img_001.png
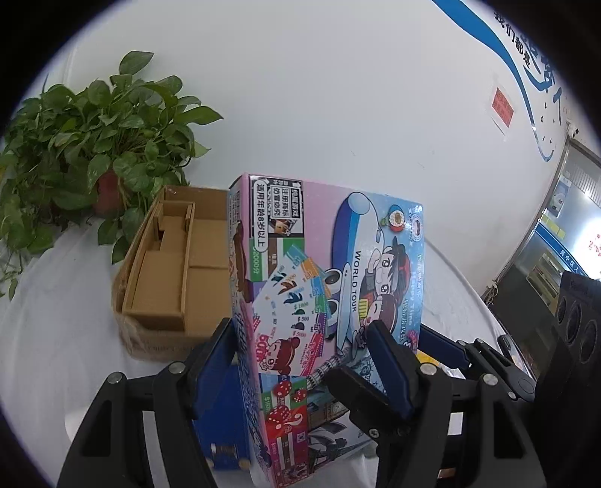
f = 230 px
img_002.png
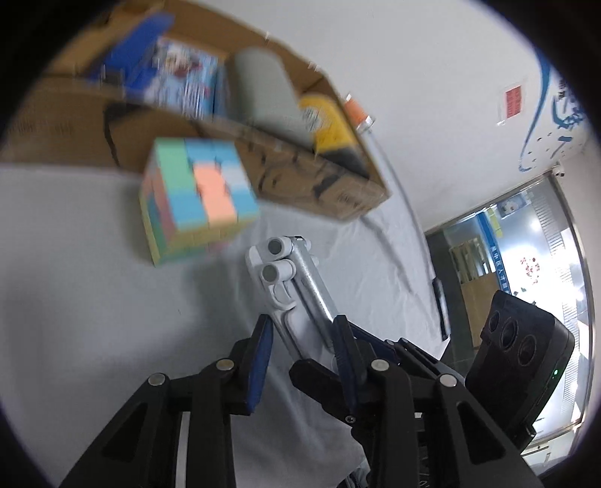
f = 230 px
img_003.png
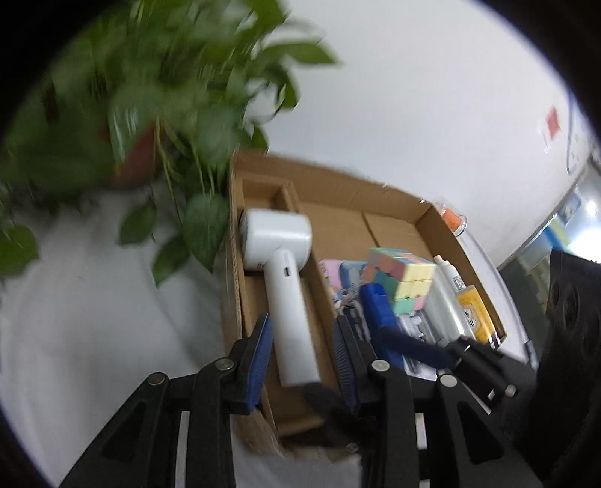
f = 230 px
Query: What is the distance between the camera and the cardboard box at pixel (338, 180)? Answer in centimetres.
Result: 36.4 centimetres.
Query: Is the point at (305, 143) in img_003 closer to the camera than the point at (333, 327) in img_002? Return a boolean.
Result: False
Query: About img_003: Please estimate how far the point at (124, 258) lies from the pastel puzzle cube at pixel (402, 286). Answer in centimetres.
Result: 29.6 centimetres.
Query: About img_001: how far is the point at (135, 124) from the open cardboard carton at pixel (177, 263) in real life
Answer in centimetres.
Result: 25.5 centimetres.
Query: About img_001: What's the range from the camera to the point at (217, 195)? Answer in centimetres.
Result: 46.5 centimetres.
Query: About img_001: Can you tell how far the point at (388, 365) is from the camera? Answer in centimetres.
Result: 8.0 centimetres.
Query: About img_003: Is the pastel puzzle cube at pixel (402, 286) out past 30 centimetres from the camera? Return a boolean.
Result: False
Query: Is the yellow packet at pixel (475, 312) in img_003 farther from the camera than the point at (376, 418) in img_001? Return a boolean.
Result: True
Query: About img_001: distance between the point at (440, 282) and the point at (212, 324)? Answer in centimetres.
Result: 59.8 centimetres.
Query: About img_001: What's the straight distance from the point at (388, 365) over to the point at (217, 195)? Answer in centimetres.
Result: 47.6 centimetres.
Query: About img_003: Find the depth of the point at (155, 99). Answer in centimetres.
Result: 10.4 centimetres.
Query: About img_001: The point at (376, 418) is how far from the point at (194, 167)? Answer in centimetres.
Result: 63.3 centimetres.
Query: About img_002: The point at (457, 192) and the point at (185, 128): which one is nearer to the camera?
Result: The point at (185, 128).
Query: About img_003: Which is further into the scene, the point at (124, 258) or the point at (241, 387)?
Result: The point at (124, 258).
